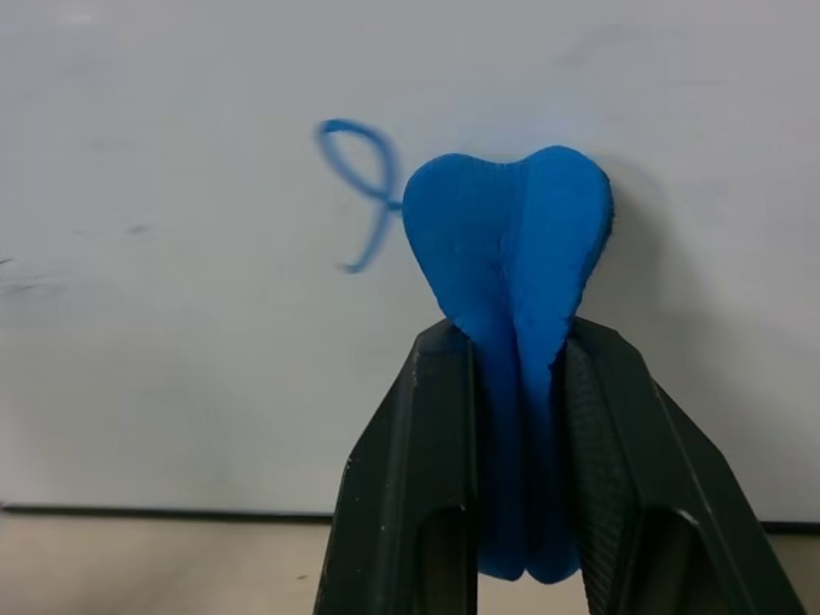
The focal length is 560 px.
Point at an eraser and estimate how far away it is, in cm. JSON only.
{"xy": [510, 240], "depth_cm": 9.0}
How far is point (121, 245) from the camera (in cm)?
12.0
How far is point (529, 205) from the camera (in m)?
0.09
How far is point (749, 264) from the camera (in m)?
0.10
